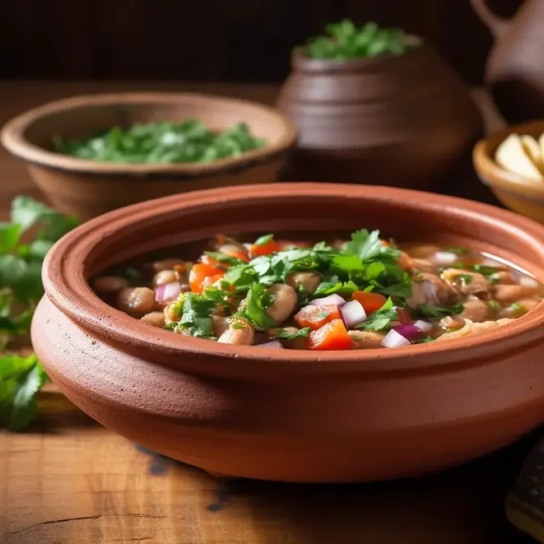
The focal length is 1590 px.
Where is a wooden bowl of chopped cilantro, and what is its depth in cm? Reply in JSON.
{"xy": [146, 146], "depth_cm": 94.4}
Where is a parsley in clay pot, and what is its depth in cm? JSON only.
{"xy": [377, 110], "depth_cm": 94.5}
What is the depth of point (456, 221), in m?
0.746
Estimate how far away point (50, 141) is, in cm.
95.9
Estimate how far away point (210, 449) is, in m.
0.610
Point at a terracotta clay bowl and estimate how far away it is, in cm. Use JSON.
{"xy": [312, 386], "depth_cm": 59.4}
